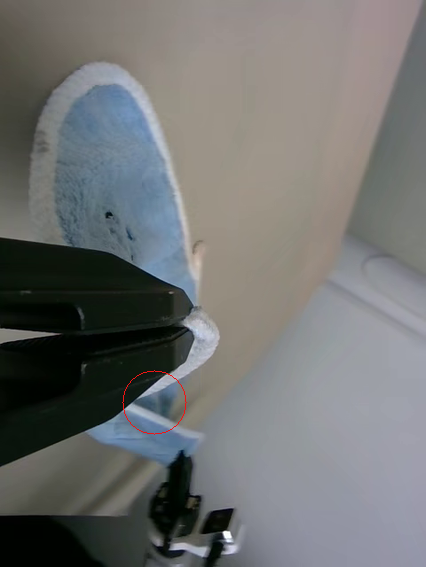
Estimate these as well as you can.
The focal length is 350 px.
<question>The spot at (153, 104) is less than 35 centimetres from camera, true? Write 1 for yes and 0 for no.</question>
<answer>1</answer>
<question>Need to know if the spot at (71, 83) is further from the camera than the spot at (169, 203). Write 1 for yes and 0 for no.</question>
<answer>0</answer>
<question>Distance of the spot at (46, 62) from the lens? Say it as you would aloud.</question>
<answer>sixteen centimetres</answer>
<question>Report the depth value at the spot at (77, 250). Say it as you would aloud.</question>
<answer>six centimetres</answer>
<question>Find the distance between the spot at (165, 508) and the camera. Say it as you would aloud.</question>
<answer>forty-two centimetres</answer>
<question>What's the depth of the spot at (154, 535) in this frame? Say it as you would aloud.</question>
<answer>forty centimetres</answer>
